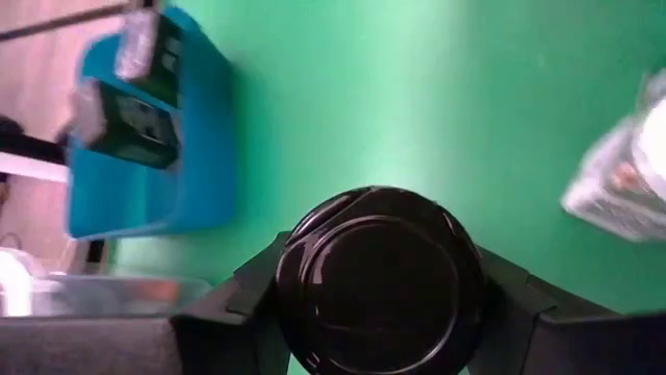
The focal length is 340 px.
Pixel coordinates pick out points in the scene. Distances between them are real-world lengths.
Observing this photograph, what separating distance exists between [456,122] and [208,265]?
0.794ft

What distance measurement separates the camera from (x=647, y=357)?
0.129 feet

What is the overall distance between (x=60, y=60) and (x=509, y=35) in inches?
96.77

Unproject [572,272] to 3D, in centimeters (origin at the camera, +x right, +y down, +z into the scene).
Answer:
(14.7, 5.1, 20.8)

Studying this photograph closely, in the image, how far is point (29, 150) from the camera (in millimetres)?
1360

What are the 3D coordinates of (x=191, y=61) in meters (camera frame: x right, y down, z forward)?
(-0.118, -0.105, 0.273)

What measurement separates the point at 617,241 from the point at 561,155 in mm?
61

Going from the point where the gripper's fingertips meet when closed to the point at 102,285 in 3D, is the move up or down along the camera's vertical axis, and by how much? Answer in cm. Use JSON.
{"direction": "down", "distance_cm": 4.7}

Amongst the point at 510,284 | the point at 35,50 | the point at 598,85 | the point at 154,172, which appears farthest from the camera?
the point at 35,50

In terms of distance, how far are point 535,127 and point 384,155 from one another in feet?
0.347

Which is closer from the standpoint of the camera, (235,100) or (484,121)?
(484,121)

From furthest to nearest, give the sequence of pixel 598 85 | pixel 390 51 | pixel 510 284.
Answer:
pixel 390 51 > pixel 598 85 > pixel 510 284

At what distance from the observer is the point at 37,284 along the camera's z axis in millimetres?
158

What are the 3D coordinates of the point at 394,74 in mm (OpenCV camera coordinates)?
(48, -94, 273)

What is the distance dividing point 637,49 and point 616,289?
153 mm

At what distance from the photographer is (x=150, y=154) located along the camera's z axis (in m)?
0.302

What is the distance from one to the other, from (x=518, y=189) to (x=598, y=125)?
2.49 inches

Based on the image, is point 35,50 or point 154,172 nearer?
point 154,172

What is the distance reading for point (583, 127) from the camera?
0.719 feet

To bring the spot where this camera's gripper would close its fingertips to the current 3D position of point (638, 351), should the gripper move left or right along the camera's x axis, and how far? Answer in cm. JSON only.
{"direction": "right", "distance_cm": 2.6}

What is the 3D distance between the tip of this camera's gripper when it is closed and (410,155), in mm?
161

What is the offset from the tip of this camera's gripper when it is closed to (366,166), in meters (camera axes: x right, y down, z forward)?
(0.014, -0.039, 0.158)

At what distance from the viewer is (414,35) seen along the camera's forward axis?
0.892 feet

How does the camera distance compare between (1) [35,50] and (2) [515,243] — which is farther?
(1) [35,50]

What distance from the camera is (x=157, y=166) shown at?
32.1cm

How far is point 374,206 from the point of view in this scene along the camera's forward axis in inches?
2.87

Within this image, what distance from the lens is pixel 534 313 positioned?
0.059 m
